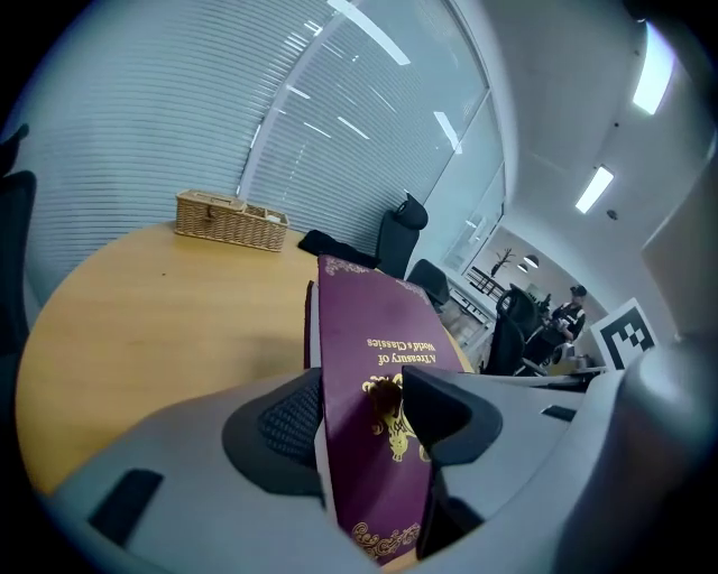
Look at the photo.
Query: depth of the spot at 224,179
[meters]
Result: 0.427
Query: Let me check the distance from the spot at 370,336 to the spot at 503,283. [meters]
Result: 4.219
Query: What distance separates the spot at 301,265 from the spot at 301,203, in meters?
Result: 0.364
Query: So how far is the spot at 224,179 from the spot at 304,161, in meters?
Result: 0.299
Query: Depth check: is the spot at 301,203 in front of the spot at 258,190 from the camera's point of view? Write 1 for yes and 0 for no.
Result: 0
